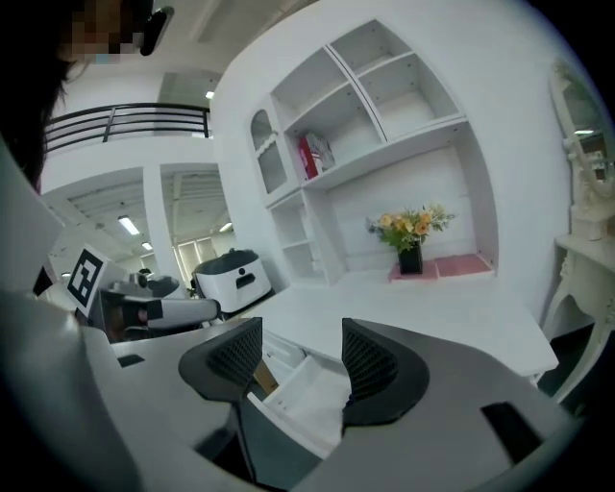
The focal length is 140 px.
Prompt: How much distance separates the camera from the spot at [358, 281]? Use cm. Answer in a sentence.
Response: The range from the camera to the spot at [358, 281] is 67.3 cm.

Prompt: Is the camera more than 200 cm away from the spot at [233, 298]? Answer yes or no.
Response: no

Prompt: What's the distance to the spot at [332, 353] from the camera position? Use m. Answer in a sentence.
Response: The camera is separated from the spot at [332, 353] by 0.308 m.

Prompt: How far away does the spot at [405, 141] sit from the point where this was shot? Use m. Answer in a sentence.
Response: In camera coordinates, the spot at [405, 141] has a depth of 0.374 m.

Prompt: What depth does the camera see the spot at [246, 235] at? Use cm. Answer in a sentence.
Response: Looking through the camera, the spot at [246, 235] is about 160.1 cm away.

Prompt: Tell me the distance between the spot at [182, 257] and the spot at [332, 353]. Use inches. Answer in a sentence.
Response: Measured point to point, the spot at [182, 257] and the spot at [332, 353] are 216.5 in apart.

